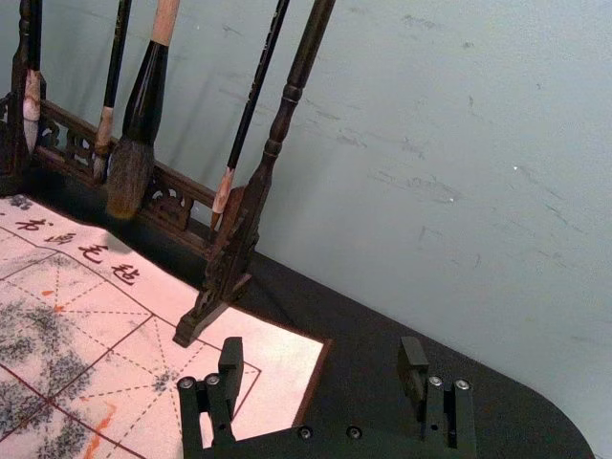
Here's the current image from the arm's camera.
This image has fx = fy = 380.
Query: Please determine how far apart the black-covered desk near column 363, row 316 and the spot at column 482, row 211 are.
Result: 164 millimeters
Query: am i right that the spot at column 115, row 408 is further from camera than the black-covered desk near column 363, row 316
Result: no
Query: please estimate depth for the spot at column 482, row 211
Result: 372 millimeters
